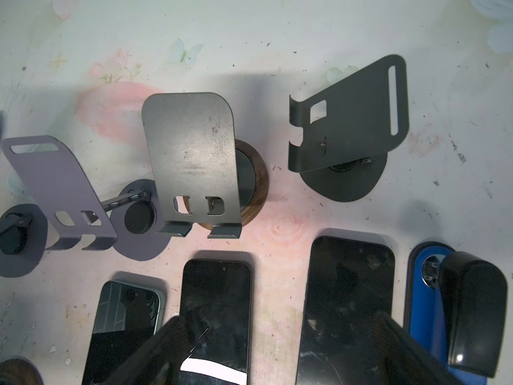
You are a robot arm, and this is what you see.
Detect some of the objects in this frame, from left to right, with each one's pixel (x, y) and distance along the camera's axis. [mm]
1. black smartphone: [128, 314]; 222 mm
2. gray metal phone stand: [128, 222]; 242 mm
3. gray metal phone stand: [190, 137]; 159 mm
4. black smartphone: [215, 306]; 208 mm
5. round wooden base: [248, 212]; 219 mm
6. gray metal phone stand: [341, 155]; 150 mm
7. black smartphone: [349, 281]; 192 mm

